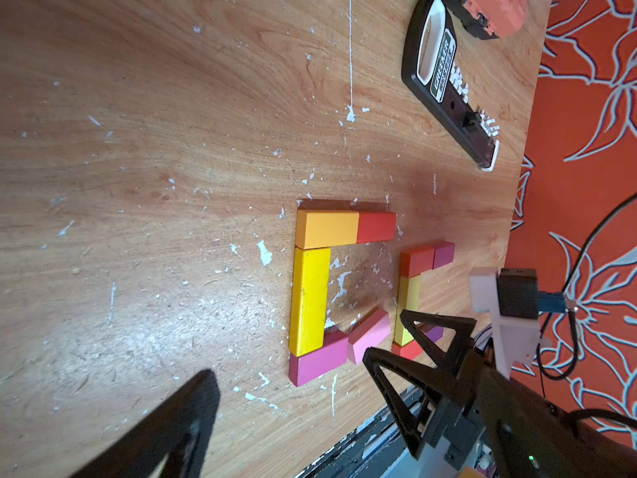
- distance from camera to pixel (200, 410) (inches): 3.7
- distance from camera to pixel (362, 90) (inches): 9.6
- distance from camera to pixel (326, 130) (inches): 9.0
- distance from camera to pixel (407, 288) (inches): 13.1
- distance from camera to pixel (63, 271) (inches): 6.0
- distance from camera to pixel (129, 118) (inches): 6.1
